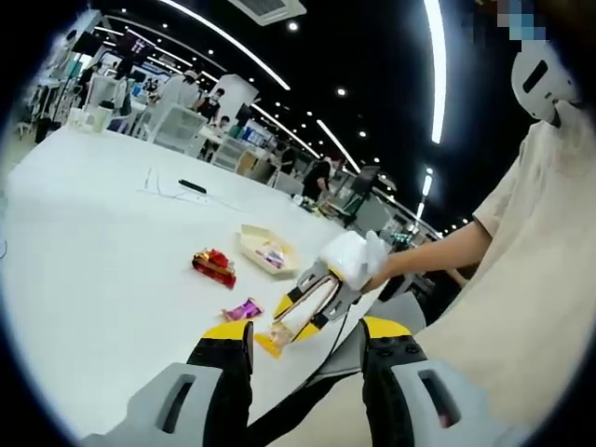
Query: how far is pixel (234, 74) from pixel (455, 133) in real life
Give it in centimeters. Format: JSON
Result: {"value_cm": 557.7}
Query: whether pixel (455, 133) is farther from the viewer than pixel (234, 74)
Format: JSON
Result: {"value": false}
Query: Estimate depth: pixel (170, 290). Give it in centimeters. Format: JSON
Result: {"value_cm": 25.3}
